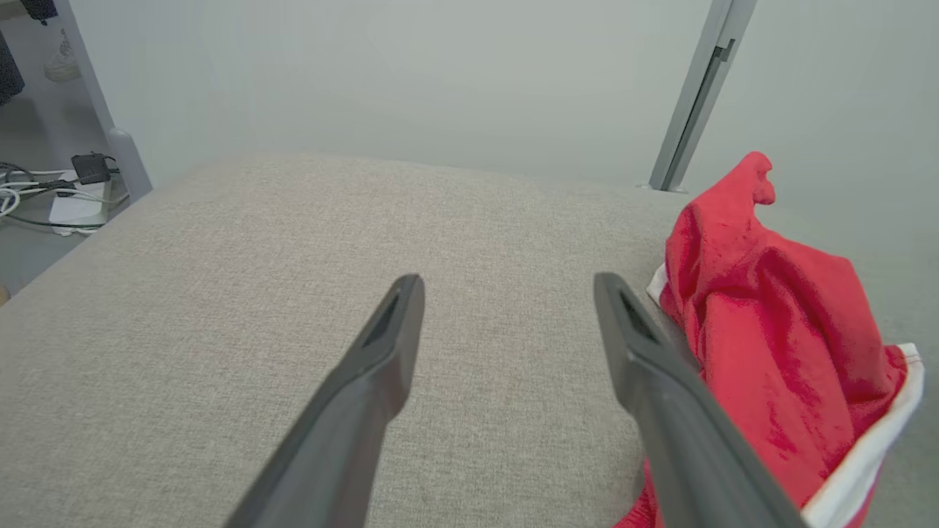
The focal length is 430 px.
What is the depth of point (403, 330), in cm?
8.7
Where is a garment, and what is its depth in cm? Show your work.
Location: (818, 390)
Edge pixels: (689, 205), (881, 462)
Apparent span = √((881 − 689)² + (462 − 205)²) = 321 px
Actual span ≈ 17.5 cm
Depth = focal length × actual span ÷ apparent span = 430 × 17.5 ÷ 321 = 23.4 cm
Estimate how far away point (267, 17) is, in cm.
63.5
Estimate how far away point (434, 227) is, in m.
0.372
